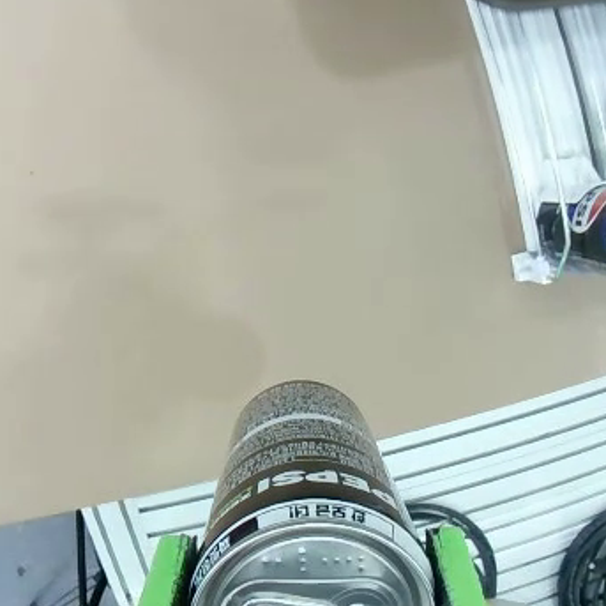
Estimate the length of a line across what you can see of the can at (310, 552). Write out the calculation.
Physical span ≈ 4.4 cm
Edges: (200, 552), (426, 552)
Span in pixels = 426 - 200 = 226 px
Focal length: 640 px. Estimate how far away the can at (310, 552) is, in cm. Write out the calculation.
Depth = focal length * physical span / span in pixels = 640 * 4.4 / 226 = 12.5 cm
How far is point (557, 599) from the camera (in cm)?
64.6
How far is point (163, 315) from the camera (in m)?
0.443
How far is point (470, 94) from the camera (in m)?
0.387
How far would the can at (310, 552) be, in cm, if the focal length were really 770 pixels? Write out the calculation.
Depth = focal length * physical span / span in pixels = 770 * 4.4 / 226 = 15.0 cm
